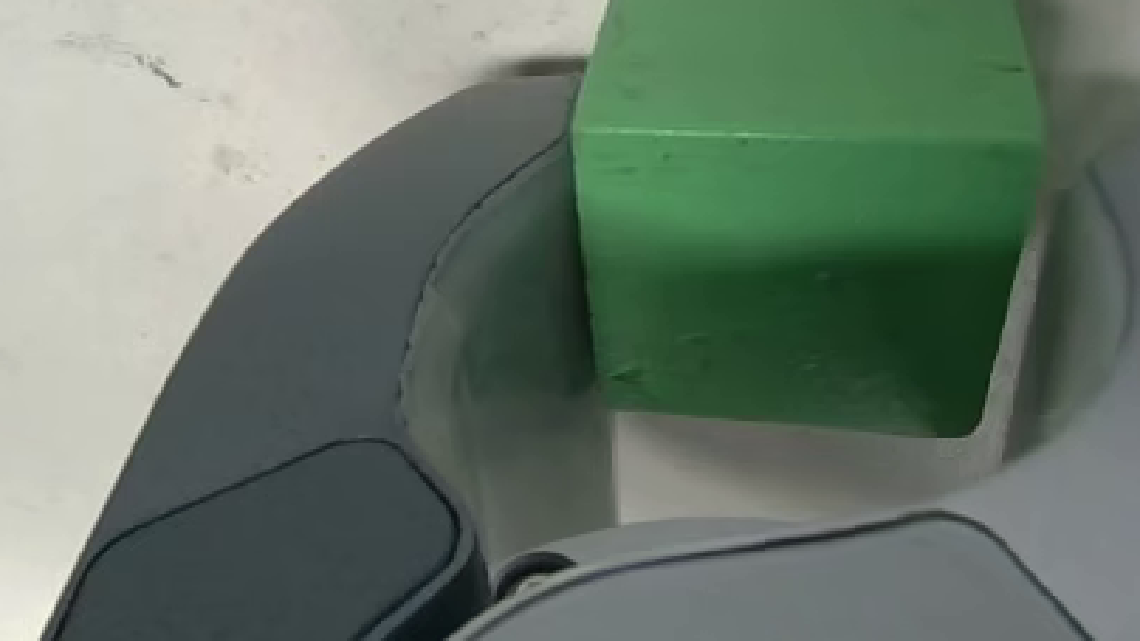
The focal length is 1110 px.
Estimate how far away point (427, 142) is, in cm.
10.7
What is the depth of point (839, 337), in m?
0.104
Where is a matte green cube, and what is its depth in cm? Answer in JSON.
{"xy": [805, 125], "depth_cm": 9.3}
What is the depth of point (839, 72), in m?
0.099
